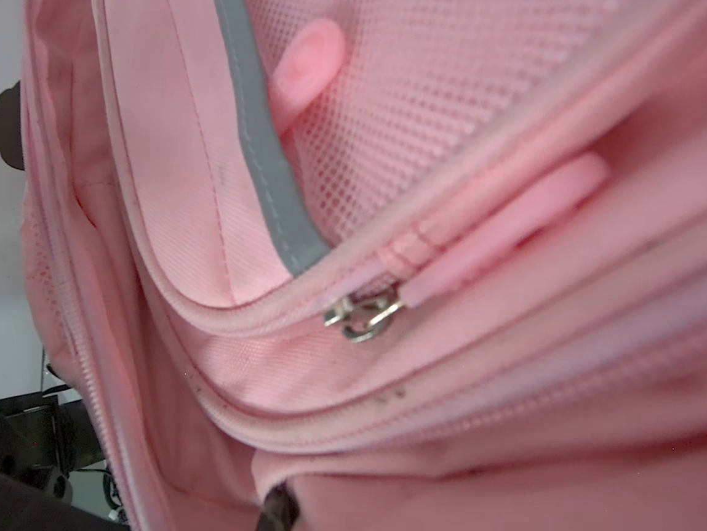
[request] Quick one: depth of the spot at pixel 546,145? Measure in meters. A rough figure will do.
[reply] About 0.06 m.
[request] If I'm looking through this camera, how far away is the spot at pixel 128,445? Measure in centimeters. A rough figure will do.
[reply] About 10 cm.
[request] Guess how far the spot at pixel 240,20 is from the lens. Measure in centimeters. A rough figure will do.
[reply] About 10 cm.
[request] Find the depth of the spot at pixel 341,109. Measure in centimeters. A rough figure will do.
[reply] About 8 cm.
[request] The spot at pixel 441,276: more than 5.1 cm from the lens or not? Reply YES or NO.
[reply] YES.
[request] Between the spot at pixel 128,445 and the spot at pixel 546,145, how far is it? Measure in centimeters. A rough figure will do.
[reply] About 11 cm.
